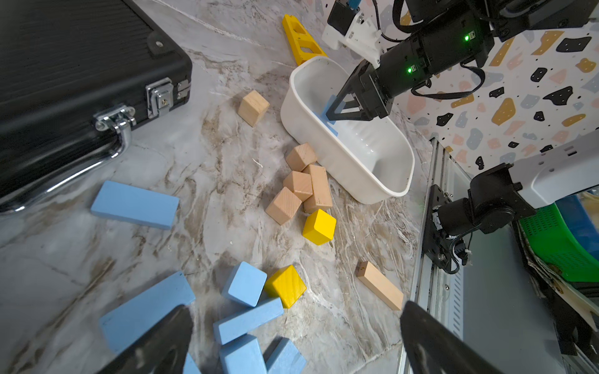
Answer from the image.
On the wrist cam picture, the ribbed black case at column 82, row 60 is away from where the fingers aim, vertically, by 10.2 centimeters up.
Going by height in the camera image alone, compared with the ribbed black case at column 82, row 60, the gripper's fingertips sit lower.
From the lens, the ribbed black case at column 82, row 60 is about 17.0 centimeters away.
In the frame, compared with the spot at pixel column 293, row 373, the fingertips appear higher.
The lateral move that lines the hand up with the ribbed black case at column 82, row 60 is 17.3 centimeters to the left.
